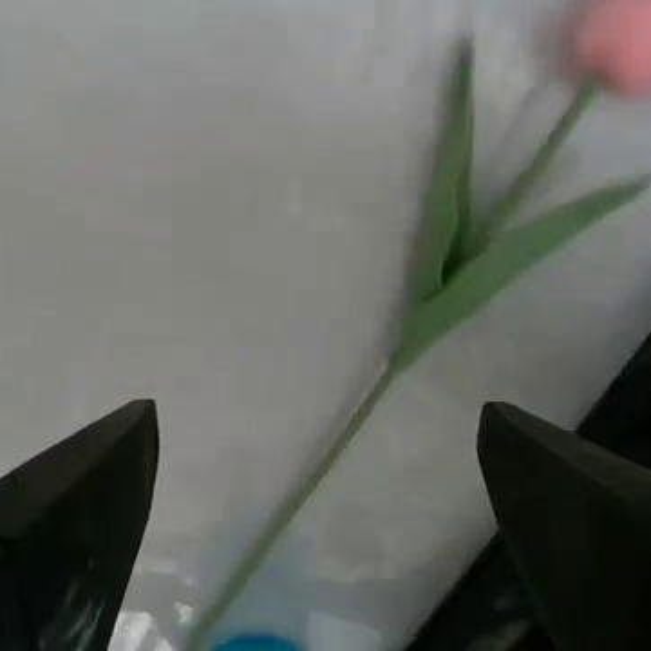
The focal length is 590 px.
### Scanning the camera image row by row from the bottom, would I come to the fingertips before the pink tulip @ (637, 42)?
yes

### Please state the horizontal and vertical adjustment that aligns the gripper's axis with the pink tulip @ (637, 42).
0.096 meters to the right, 0.074 meters up

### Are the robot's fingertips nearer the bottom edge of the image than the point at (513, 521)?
no

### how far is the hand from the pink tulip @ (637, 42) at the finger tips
0.151 meters

